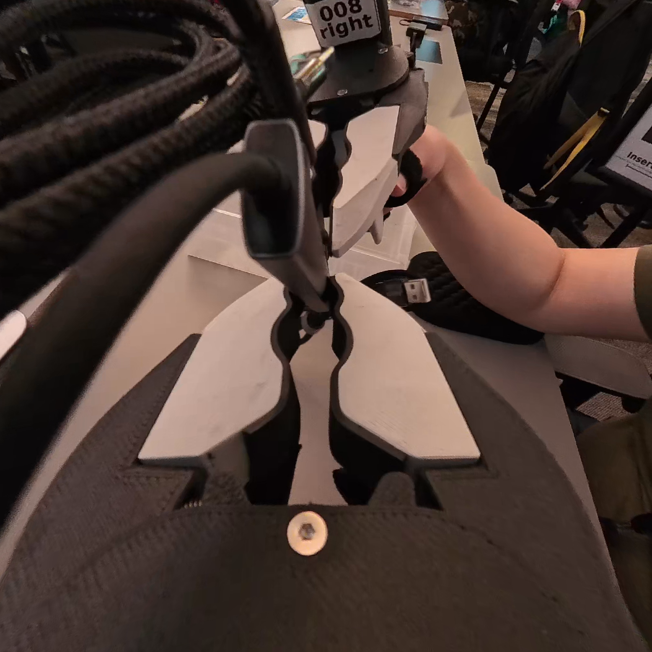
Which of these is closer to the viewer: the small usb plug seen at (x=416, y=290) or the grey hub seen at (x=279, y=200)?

grey hub

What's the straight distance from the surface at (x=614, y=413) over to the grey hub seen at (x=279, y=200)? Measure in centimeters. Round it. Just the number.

154

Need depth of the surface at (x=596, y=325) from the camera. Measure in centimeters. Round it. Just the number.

35

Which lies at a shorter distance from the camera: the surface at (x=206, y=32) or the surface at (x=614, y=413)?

surface at (x=206, y=32)

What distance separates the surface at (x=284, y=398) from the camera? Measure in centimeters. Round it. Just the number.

8

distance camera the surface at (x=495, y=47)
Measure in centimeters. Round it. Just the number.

163

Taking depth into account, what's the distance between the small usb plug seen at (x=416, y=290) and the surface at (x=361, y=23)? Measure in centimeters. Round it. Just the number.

16

